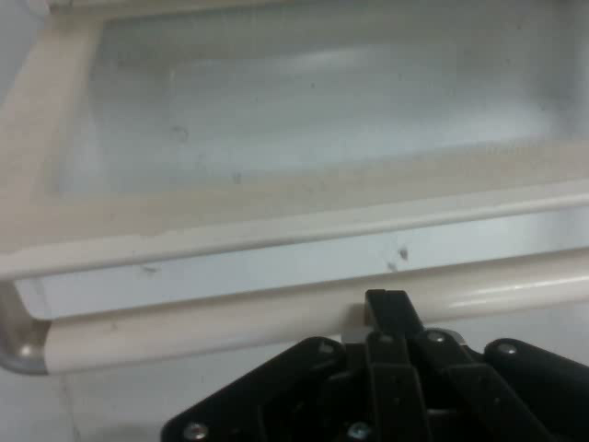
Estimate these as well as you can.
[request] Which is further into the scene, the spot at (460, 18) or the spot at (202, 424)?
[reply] the spot at (460, 18)
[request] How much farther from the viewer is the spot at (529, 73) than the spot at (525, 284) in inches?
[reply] approx. 8.6 inches
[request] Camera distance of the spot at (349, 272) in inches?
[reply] approx. 14.5 inches
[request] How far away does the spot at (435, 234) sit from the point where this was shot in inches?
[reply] approx. 14.7 inches
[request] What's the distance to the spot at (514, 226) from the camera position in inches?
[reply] approx. 14.8 inches
